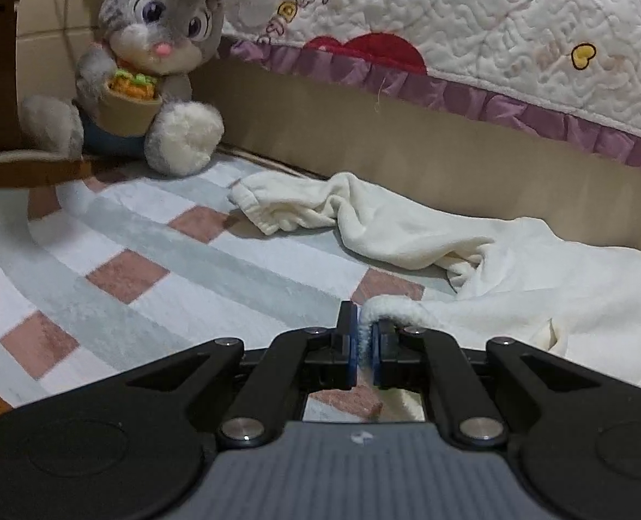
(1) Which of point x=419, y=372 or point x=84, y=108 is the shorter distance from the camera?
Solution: Point x=419, y=372.
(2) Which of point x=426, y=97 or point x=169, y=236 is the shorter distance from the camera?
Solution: Point x=169, y=236.
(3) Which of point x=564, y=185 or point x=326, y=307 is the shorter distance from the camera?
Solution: Point x=326, y=307.
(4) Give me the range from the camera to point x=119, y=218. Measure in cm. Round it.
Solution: 46 centimetres.
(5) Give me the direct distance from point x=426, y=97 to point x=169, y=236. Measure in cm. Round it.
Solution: 38 centimetres.
